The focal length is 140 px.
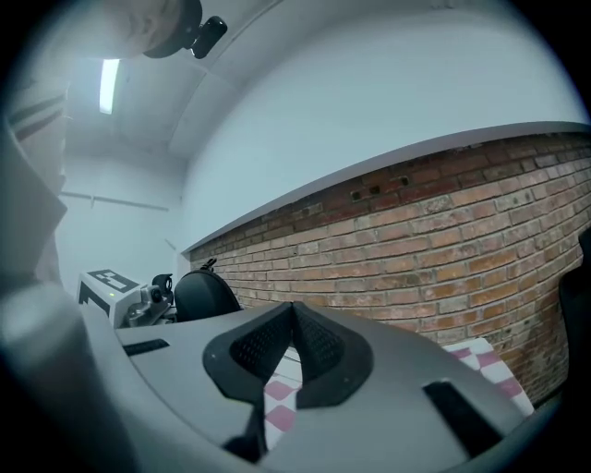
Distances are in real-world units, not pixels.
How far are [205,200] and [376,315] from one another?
1456 mm

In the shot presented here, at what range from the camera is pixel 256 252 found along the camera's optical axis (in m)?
0.857

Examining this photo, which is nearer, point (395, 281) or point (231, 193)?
point (395, 281)

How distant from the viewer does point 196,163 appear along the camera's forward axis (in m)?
1.576

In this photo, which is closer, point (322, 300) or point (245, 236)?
point (322, 300)

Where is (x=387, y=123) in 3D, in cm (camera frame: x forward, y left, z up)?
(33.5, -29.6, 36.5)

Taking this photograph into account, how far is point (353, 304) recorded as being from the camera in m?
0.495

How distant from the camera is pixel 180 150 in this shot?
5.645 ft

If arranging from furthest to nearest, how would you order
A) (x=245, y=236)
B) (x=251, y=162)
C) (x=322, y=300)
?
(x=245, y=236) → (x=251, y=162) → (x=322, y=300)

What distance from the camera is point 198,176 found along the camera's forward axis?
1.390 m

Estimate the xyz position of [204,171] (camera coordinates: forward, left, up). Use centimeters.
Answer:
(125.9, 98.1, 68.1)

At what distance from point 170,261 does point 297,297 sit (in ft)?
6.736

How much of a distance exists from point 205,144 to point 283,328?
85.68 inches

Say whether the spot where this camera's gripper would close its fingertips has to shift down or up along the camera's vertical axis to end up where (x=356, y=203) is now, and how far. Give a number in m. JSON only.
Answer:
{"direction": "up", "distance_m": 0.178}

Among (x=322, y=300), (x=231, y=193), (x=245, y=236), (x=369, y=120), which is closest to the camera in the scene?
(x=369, y=120)

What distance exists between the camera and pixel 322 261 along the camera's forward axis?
1.943 ft

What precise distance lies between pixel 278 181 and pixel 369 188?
0.382 meters

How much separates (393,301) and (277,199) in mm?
614

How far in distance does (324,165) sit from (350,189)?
6.16 inches

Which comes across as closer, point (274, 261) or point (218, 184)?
point (274, 261)

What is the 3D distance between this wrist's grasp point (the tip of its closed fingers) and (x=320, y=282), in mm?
517

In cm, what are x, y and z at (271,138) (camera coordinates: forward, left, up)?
(64.7, 13.0, 51.3)

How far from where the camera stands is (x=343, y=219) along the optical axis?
0.551 metres

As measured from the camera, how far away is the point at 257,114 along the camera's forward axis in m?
0.774

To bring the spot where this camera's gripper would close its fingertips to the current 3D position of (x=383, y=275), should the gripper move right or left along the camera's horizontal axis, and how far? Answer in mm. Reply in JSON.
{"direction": "right", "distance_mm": 319}

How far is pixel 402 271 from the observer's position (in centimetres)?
40.8

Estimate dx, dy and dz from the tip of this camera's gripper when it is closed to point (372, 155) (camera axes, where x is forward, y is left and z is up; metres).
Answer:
(0.262, -0.243, 0.300)
